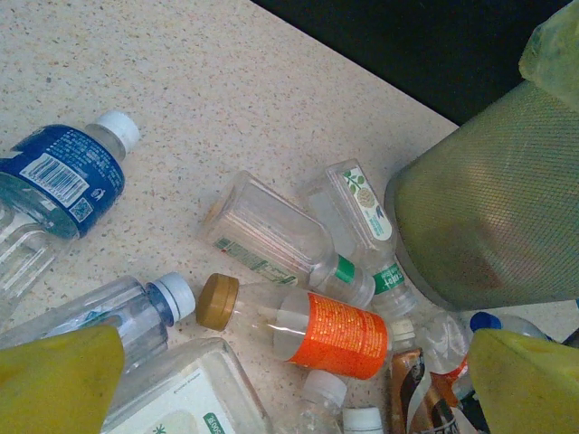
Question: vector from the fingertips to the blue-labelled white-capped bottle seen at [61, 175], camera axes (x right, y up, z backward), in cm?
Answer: (-13.3, 5.8, -10.8)

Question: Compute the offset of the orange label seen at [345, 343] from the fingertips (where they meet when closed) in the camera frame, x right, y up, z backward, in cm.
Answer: (4.1, -6.2, -17.5)

